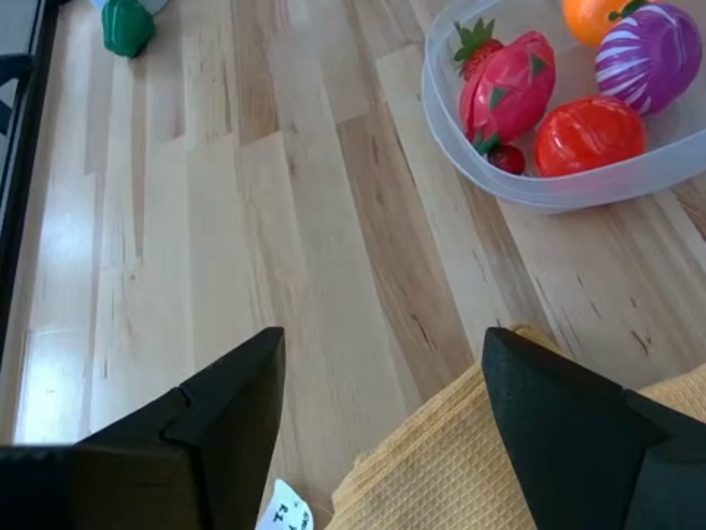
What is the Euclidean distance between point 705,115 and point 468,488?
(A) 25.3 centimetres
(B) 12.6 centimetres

(A)

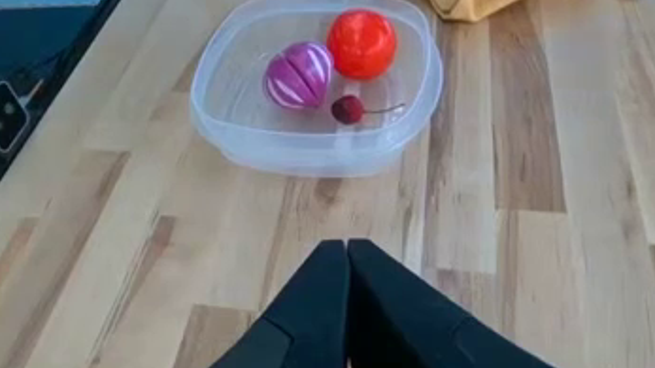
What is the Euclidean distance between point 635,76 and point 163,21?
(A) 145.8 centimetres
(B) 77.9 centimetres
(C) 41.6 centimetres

(C)

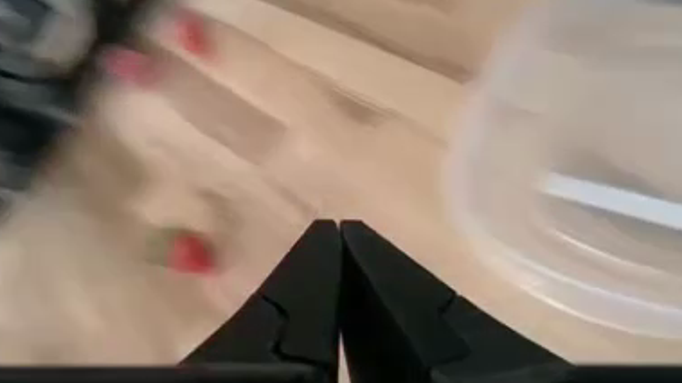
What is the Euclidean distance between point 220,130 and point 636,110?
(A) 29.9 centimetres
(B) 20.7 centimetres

(A)

